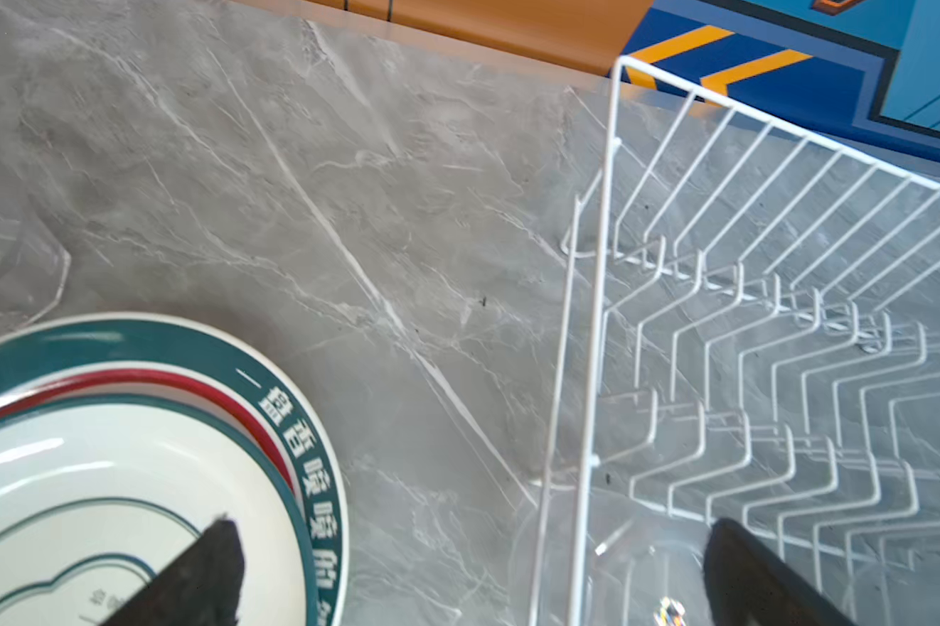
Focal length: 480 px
Operator: So if the arm pushes the gripper 60 cm forward, do the fingertips end up past the dish rack at x=832, y=356 or not? Yes or no?
Robot: Yes
Operator: If the dish rack at x=832, y=356 were picked up and set down at the plate at x=22, y=530, which way would it have moved across the image: left or right?
Robot: Left
Operator: The plate at x=22, y=530 is the goal: which vertical direction on screen gets the dish rack at x=832, y=356 there?
Robot: Down
Operator: The plate at x=22, y=530 is where the dish rack at x=832, y=356 needs to go. Does it have to move closer to the camera or farther from the camera?
Robot: Closer
